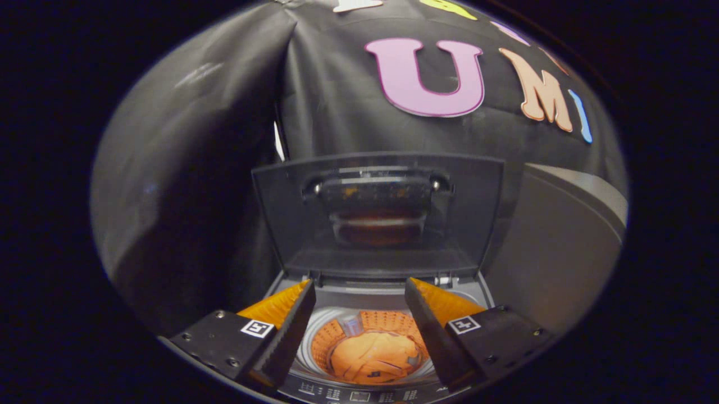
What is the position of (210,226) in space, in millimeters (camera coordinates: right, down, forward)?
(-263, 34, 232)

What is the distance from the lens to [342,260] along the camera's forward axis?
0.898 ft

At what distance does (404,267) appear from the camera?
10.83 inches

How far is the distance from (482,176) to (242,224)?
1.367ft

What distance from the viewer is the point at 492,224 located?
8.53 inches

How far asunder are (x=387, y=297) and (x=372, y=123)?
42.7cm

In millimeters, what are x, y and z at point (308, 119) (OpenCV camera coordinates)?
(-120, -218, 334)

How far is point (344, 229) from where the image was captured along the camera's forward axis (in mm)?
242

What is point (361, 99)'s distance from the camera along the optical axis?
37.5 centimetres

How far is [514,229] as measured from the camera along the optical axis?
0.448m

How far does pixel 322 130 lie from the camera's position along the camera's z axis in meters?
0.387

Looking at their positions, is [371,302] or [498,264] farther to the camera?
[498,264]

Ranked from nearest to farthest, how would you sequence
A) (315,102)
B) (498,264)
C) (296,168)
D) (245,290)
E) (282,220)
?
(296,168) → (282,220) → (245,290) → (315,102) → (498,264)

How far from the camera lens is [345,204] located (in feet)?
0.717

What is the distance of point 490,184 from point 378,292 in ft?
0.799

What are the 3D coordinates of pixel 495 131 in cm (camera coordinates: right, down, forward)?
(32.9, -22.5, 33.5)

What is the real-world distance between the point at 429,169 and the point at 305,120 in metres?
0.293

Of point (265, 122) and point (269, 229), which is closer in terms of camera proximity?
point (269, 229)

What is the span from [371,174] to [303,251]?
16.9 cm

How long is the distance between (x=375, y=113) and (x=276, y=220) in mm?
358

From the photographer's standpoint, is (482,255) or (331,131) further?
(331,131)

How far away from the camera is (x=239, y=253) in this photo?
30.3 centimetres

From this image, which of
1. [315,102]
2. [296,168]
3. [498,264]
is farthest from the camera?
[498,264]
